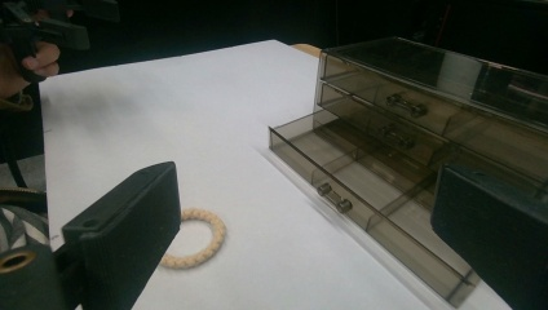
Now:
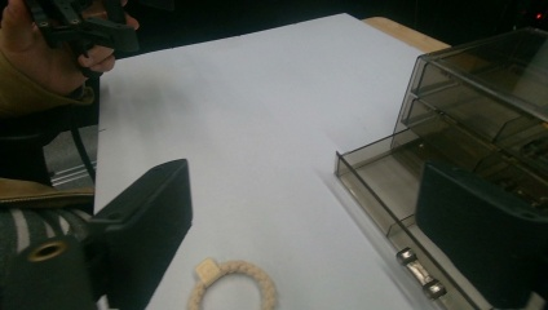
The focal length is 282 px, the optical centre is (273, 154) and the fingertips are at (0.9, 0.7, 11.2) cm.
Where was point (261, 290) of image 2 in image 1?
[212, 227]
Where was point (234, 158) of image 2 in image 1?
[182, 143]
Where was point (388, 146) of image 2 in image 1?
[311, 125]
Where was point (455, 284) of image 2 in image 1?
[360, 199]
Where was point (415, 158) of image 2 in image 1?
[332, 133]
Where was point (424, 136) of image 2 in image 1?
[341, 116]
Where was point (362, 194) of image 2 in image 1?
[291, 157]
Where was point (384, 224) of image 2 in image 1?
[308, 174]
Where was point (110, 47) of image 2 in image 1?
[59, 47]
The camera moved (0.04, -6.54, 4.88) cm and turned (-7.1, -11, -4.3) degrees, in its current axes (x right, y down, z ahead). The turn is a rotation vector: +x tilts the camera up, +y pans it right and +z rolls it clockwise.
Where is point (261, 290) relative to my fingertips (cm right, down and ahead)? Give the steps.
In image 1: (212, 227)
Lens distortion: small
Corrected for the turn = (212, 227) rotated by (7.1, 11, 4.3) degrees = (264, 187)
Disparity in y = 187 − 290 = -103 px
Pixels from centre = 187 − 154 = 33 px
Depth = (focal length × move down − pixels from centre × move ahead) / disparity = (282 × (-6.54) − 33 × 4.88) / (-103) = (-1844.28 − 161.04) / (-103) = -2005.32 / (-103) = 19.5 cm
Right of the camera = (x − centre x) × depth / focal length = (261 − 273) × 19.5 / 282 = -0.8 cm
Down from the camera = (y − centre y) × depth / focal length = (290 − 154) × 19.5 / 282 = 9.4 cm
Offset = (right, down, depth) − fingertips = (-0.8, 9.4, 19.5) − (0.9, 0.7, 11.2) = (-1.7, 8.7, 8.3) cm
Between the fingers? no
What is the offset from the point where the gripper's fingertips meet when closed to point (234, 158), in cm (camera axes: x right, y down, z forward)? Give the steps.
In image 1: (182, 143)
Lens distortion: small
Corrected for the turn = (182, 143) rotated by (7.1, 11, 4.3) degrees = (240, 104)
Disparity in y = 104 − 158 = -54 px
Pixels from centre = 104 − 154 = -50 px
Depth = (focal length × move down − pixels from centre × move ahead) / disparity = (282 × (-6.54) − (-50) × 4.88) / (-54) = (-1844.28 − (-244)) / (-54) = -1600.28 / (-54) = 29.6 cm
Right of the camera = (x − centre x) × depth / focal length = (234 − 273) × 29.6 / 282 = -4.1 cm
Down from the camera = (y − centre y) × depth / focal length = (158 − 154) × 29.6 / 282 = 0.4 cm
Offset = (right, down, depth) − fingertips = (-4.1, 0.4, 29.6) − (0.9, 0.7, 11.2) = (-5.0, -0.3, 18.4) cm
Between the fingers? no
